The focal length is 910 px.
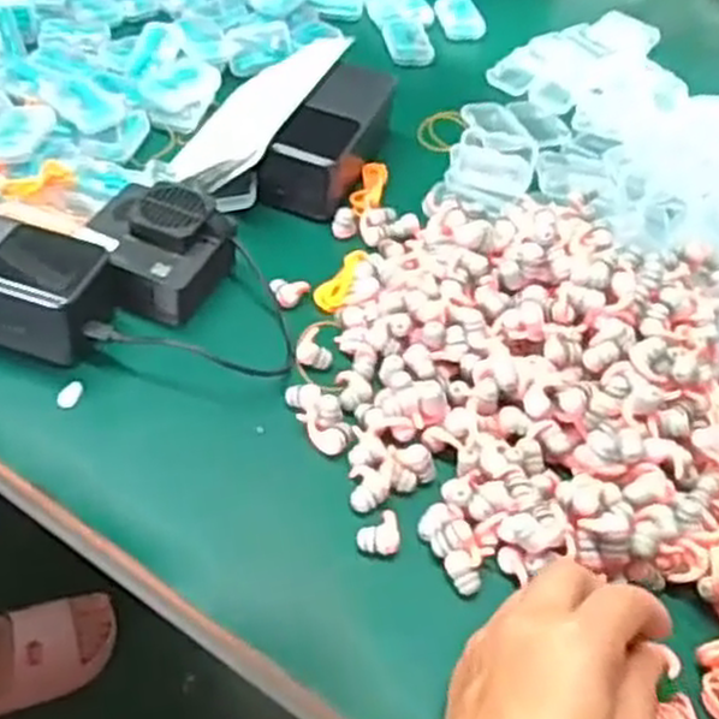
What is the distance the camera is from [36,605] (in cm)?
104.2

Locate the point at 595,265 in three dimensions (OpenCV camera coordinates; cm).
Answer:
(12.8, -5.1, 49.6)

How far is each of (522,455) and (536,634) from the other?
0.13m

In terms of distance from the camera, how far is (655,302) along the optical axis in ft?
1.67

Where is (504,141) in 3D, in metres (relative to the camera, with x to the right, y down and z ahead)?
(0.105, -0.159, 0.660)

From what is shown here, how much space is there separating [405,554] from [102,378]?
0.19m

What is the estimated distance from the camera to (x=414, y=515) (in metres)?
0.45

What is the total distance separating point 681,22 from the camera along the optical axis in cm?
99.0

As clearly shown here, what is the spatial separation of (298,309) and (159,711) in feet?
2.61

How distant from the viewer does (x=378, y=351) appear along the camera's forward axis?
50.3 cm

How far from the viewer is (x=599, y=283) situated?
48.9cm

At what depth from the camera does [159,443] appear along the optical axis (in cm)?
46.8

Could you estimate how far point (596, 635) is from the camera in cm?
34.4

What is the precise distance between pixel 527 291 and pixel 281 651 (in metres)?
0.24

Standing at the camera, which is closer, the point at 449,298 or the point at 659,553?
the point at 659,553

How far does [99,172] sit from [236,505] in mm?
258

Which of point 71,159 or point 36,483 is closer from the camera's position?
point 36,483

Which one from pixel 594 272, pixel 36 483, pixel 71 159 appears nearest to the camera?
pixel 36 483

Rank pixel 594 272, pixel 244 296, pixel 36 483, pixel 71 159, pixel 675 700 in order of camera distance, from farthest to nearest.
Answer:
pixel 71 159 → pixel 244 296 → pixel 594 272 → pixel 36 483 → pixel 675 700

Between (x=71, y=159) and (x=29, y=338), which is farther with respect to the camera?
(x=71, y=159)

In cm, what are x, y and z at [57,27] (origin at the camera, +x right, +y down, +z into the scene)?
(-24.3, -26.8, 70.9)

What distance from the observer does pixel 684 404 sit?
1.614ft

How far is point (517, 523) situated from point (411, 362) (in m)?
0.12
